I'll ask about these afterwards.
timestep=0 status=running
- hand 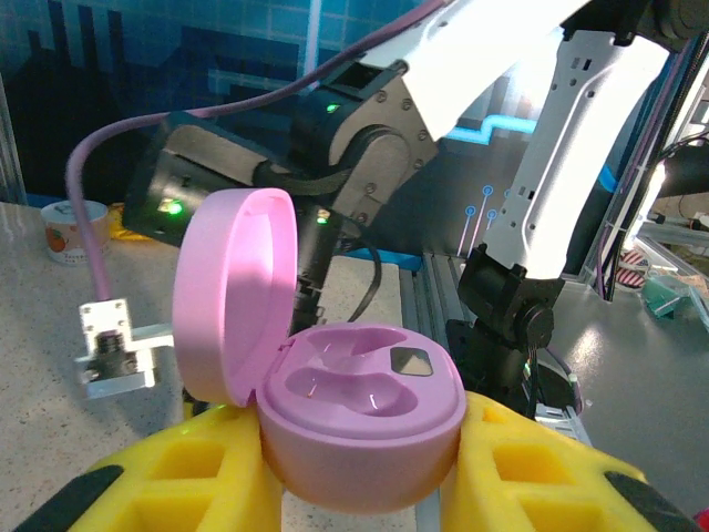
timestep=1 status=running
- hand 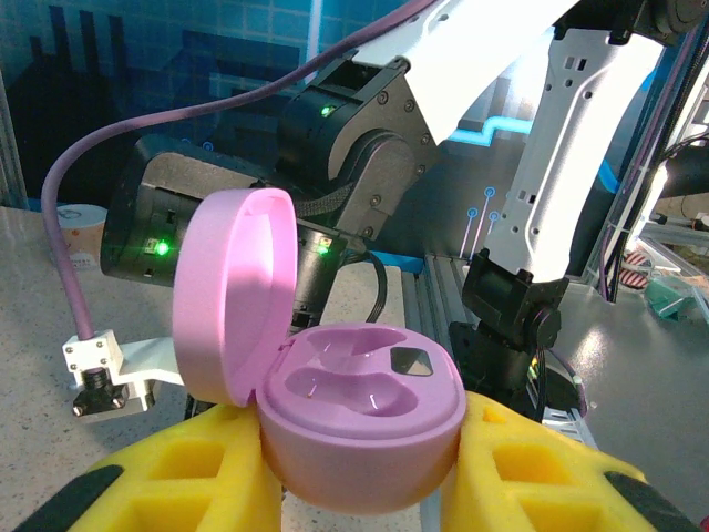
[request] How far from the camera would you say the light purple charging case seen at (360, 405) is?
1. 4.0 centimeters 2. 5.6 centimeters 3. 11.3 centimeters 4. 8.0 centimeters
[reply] 4
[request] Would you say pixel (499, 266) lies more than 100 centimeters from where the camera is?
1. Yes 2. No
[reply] 2
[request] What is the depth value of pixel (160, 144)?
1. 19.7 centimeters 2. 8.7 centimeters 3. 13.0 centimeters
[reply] 1
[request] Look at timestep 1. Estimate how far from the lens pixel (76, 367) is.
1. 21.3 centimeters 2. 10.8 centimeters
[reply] 1
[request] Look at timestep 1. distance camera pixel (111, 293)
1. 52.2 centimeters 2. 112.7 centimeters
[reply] 1
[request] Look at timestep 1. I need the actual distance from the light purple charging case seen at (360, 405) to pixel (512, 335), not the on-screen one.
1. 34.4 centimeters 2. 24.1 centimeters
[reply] 1
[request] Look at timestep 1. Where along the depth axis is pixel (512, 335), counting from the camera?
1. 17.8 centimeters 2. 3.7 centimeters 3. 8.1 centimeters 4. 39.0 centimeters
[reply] 4
